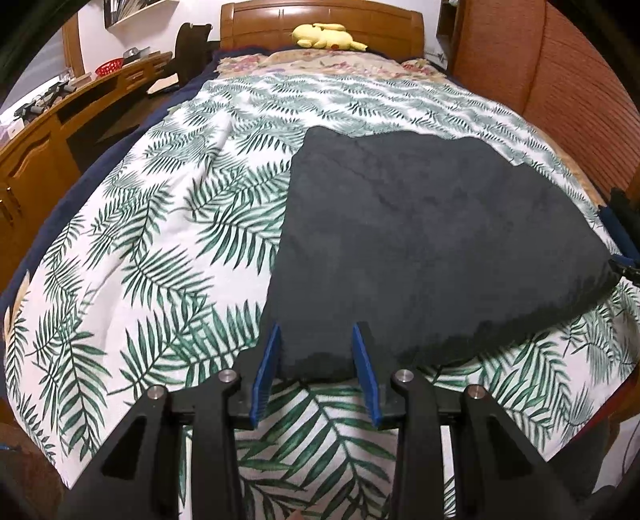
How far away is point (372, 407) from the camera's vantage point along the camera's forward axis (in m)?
0.068

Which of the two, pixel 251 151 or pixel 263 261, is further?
pixel 251 151

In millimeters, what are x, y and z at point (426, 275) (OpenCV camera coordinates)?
(76, 7, 159)

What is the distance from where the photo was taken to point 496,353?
0.490ft

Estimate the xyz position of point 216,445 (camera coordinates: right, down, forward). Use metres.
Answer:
(-0.026, 0.045, 0.046)

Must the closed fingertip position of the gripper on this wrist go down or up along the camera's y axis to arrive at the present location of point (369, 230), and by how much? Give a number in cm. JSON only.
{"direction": "up", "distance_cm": 6.1}

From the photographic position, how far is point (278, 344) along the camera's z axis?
0.111 metres

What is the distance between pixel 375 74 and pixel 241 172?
104.6 centimetres

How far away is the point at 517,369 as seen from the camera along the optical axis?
13.7 centimetres

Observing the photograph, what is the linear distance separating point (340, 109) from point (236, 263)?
17.89 inches

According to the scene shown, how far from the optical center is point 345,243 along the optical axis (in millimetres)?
168

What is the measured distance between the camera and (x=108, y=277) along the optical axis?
6.95 inches

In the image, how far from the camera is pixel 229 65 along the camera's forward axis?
95.8 cm

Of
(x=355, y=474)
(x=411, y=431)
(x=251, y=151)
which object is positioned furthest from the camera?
(x=251, y=151)

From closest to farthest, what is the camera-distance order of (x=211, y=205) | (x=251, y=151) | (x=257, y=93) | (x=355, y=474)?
1. (x=355, y=474)
2. (x=211, y=205)
3. (x=251, y=151)
4. (x=257, y=93)

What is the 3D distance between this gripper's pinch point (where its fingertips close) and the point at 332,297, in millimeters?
23

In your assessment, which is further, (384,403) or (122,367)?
(122,367)

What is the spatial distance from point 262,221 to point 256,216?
0.035 feet

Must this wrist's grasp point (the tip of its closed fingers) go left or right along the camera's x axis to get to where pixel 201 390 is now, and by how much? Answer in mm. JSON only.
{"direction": "left", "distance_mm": 37}

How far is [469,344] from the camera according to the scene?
13.6cm

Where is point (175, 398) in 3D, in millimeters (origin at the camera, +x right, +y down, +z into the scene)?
(-48, 45, 64)

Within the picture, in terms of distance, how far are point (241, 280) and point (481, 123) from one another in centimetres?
76.7

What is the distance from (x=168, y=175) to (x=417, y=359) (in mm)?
392

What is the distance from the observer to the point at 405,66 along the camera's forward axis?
1.124 metres

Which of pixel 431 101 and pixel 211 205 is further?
pixel 431 101

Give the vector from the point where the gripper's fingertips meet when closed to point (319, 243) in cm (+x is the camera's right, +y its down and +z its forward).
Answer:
(0.1, -5.0, 3.5)

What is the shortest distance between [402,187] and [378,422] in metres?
0.215
